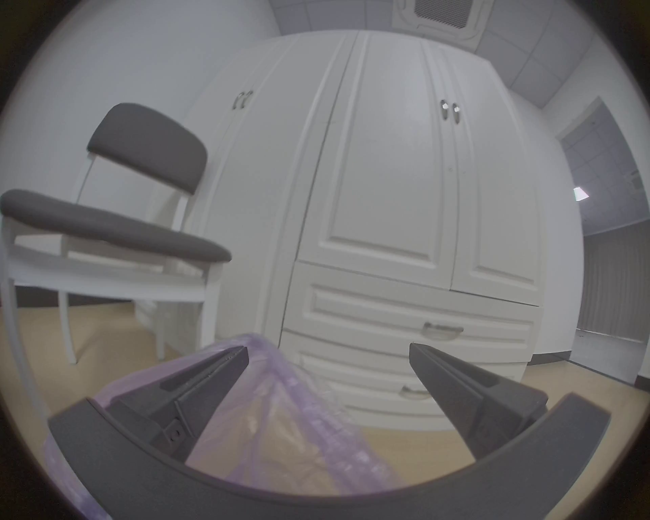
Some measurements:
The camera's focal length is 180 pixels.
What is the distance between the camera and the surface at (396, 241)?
411 mm.
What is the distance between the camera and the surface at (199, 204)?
507 mm.
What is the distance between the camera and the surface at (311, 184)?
454 mm.
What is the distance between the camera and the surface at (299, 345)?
427 mm.
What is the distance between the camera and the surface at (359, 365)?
401 mm.
